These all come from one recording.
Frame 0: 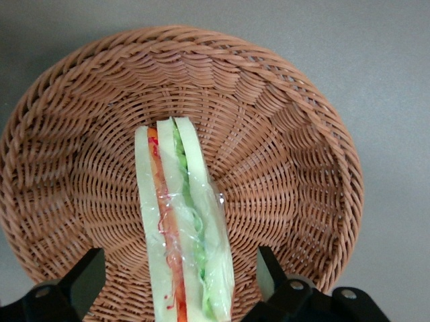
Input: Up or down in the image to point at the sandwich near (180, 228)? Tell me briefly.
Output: Shift up, then it points at the sandwich near (180, 228).
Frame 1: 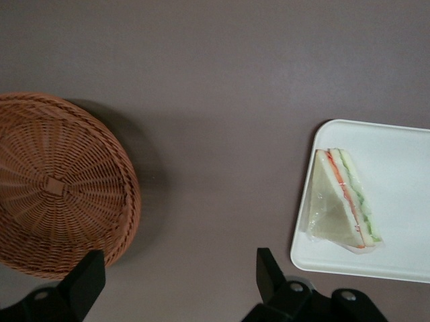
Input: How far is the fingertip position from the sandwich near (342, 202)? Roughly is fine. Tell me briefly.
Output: The sandwich near (342, 202) is 277 mm away.
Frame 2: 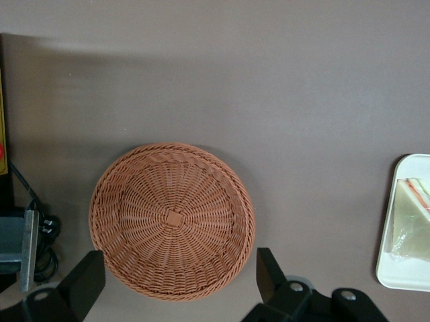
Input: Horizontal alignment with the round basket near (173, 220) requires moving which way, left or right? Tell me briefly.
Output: Confirmed: left.
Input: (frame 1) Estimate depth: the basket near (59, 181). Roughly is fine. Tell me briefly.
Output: Maybe 412 mm.
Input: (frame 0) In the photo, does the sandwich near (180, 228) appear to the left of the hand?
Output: Yep.
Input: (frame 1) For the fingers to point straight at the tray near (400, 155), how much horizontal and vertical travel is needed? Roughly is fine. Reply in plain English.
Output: 303 mm to the right and 25 mm up in the end effector's frame.
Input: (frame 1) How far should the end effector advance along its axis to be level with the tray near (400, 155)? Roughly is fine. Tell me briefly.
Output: It's 251 mm.
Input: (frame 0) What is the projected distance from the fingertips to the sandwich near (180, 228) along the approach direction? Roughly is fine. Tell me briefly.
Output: Approximately 6 mm.
